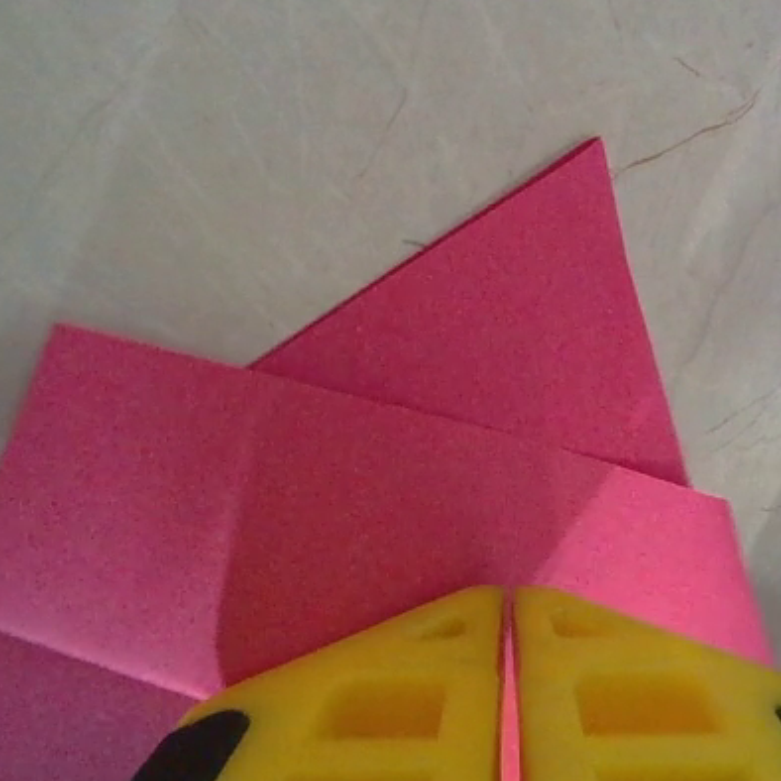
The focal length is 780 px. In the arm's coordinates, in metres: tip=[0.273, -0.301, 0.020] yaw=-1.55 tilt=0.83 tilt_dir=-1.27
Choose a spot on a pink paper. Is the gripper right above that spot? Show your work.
Pink paper: pixel (508, 330)
Going straight down, the gripper lands at: (486, 616)
Offset right in the image ≈ 0.002 m
Offset up in the image ≈ 0.036 m
Image right, in the arm's axes = (cos(yaw), sin(yaw)) = (cos(-1.55), sin(-1.55)) = (0.021, -1.000)
Image up, in the arm's axes = (-sin(yaw), cos(yaw)) = (1.000, 0.021)
Move = offset right × image right + offset up × image up = 0.002 × (0.021, -1.000) + 0.036 × (1.000, 0.021) = (0.036, -0.001) m
Goal = tip + move = (0.273, -0.301) + (0.036, -0.001) = (0.309, -0.302) m
Length of the move = √(0.036² + (-0.001)²) = 0.036 m
Lined up (within 0.02 m)? 0.036 ≥ 0.02, so no
